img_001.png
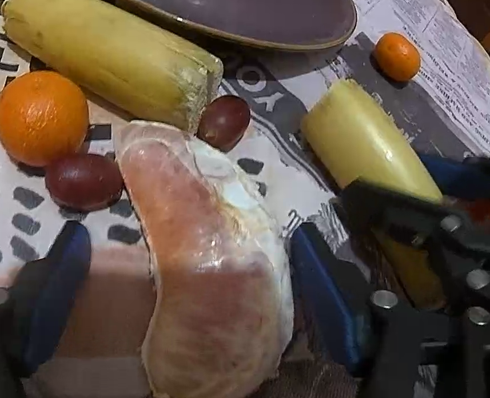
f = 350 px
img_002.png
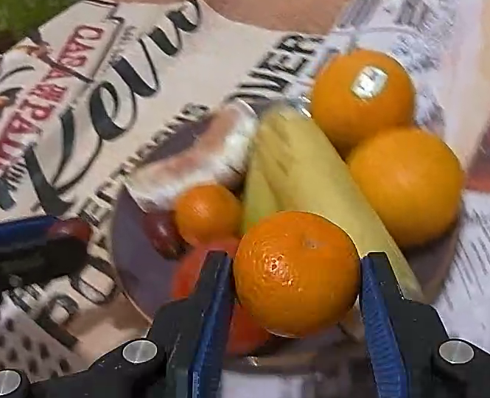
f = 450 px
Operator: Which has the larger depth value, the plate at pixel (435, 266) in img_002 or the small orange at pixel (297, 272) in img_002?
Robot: The plate.
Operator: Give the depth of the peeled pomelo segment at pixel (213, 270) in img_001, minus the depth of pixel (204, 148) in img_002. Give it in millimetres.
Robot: -180 millimeters.
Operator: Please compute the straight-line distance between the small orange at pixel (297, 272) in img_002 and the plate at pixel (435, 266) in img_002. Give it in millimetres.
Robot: Around 125 millimeters.
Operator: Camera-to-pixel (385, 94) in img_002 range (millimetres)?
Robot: Around 238 millimeters.
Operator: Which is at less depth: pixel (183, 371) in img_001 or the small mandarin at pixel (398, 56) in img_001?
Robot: Pixel (183, 371) in img_001.
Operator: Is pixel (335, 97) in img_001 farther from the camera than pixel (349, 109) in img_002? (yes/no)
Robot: No.
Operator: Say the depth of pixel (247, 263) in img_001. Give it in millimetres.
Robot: Around 107 millimeters.
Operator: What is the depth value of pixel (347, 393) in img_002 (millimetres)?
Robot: Around 187 millimeters.
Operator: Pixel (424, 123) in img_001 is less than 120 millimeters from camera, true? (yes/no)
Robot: No.
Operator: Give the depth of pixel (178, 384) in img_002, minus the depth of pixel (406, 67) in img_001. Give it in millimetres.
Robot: -128 millimeters.
